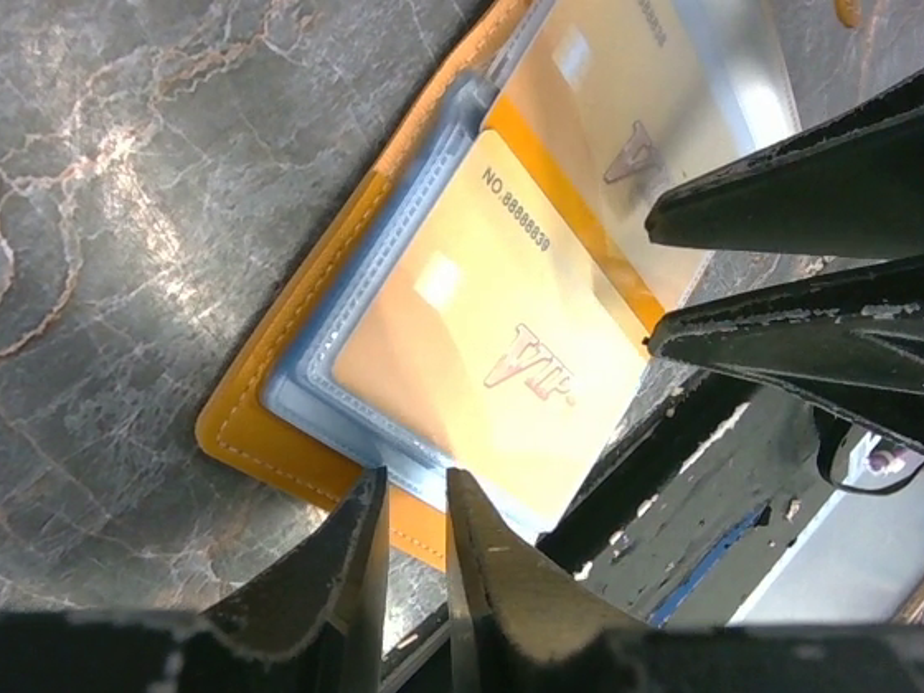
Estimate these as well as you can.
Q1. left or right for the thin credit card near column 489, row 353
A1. right

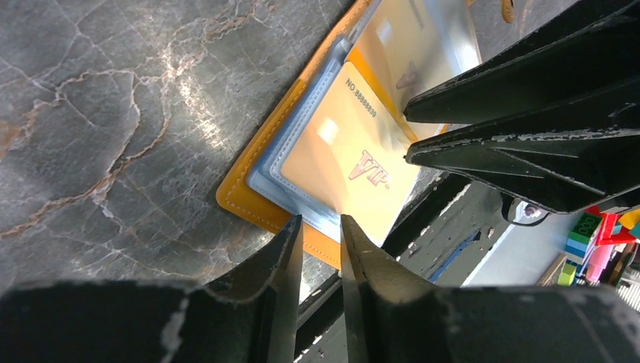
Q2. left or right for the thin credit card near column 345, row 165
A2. right

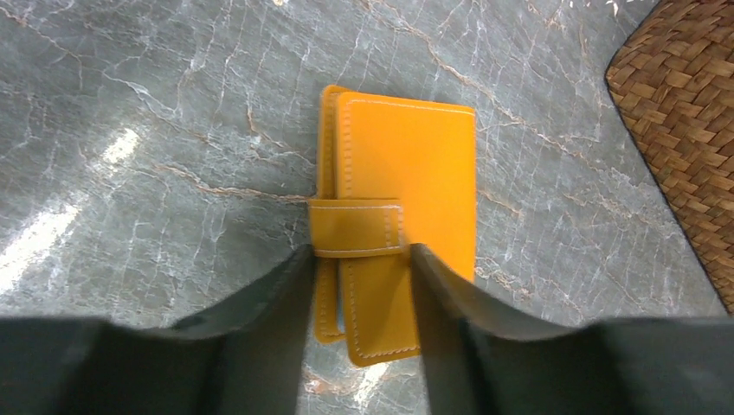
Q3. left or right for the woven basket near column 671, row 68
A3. right

